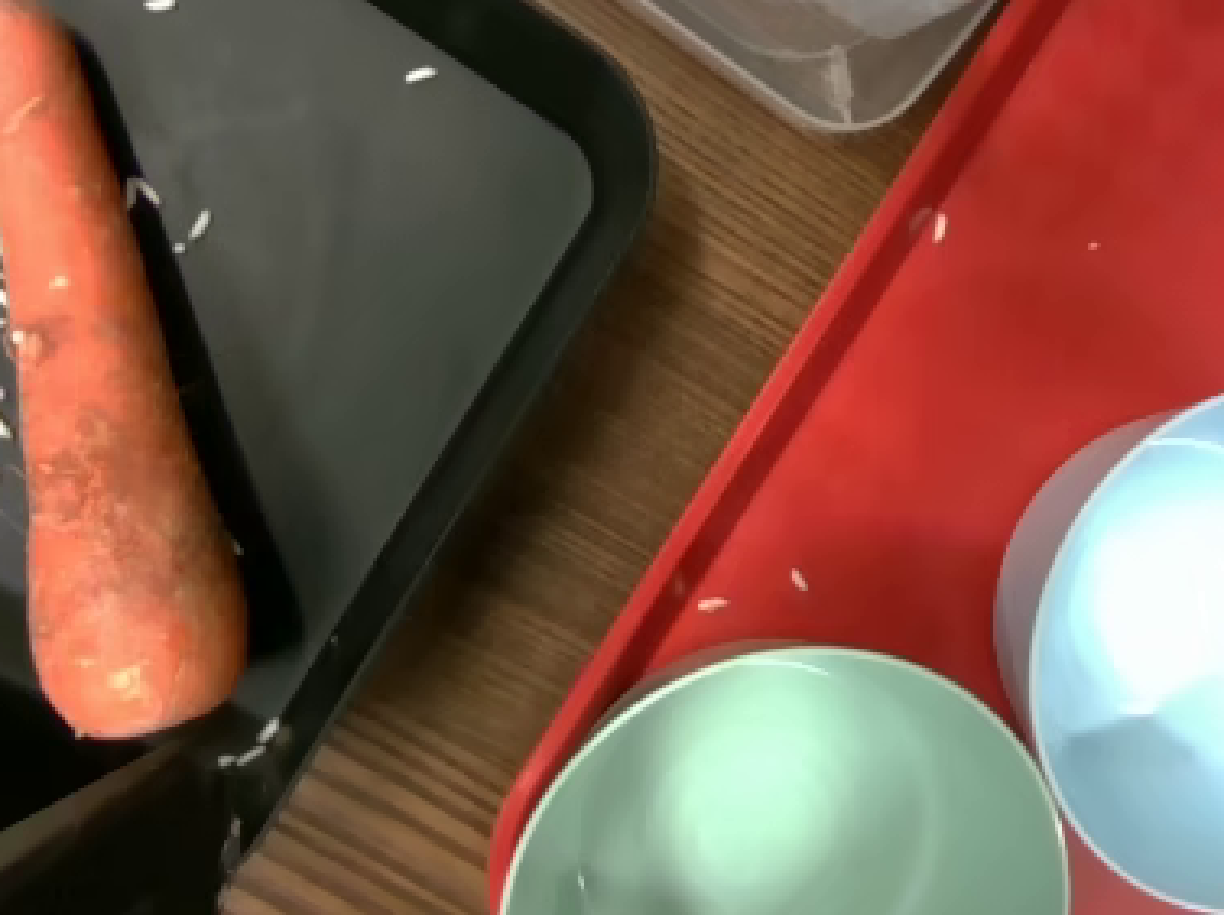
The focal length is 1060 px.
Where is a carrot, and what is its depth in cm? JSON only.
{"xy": [95, 394], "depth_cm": 20.2}
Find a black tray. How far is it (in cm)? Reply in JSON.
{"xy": [413, 225], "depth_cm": 23.5}
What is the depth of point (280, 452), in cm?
23.4
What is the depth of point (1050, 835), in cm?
22.3
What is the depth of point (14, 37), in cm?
20.5
